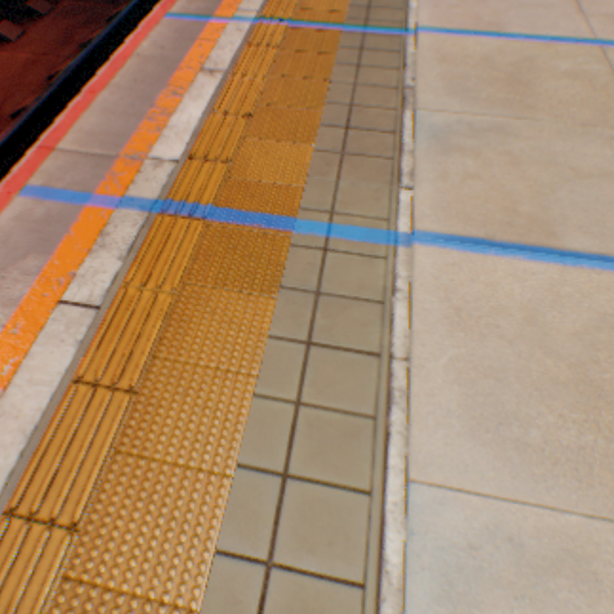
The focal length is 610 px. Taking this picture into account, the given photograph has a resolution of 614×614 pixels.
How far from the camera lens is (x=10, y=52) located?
772 cm

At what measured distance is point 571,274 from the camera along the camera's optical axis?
11.1ft

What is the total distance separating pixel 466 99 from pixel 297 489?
11.3 ft

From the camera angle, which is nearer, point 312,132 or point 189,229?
point 189,229

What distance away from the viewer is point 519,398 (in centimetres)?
277

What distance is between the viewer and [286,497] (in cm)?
237

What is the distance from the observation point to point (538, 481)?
250cm

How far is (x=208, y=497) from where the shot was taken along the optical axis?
91.3 inches

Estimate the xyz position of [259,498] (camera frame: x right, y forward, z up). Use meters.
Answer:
(-0.20, 2.35, -0.72)

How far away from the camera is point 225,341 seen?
2.86m

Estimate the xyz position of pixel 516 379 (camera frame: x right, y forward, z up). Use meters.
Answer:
(0.88, 2.84, -0.31)

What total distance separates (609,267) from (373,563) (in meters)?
2.11

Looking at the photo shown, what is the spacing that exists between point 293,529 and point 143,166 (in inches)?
100

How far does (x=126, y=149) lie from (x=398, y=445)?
2.69 m

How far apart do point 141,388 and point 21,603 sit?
93 centimetres

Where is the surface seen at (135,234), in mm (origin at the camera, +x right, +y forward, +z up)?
(-993, 3353, 415)

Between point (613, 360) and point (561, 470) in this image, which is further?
point (613, 360)

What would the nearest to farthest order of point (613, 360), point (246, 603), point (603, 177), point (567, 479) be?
point (246, 603)
point (567, 479)
point (613, 360)
point (603, 177)

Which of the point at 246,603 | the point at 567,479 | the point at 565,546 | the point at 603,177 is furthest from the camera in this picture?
the point at 603,177

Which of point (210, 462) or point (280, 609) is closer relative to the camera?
point (280, 609)

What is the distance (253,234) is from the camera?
343 cm

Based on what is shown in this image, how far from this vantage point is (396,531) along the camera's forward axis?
2.33 metres

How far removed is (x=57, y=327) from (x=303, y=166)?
1923 millimetres
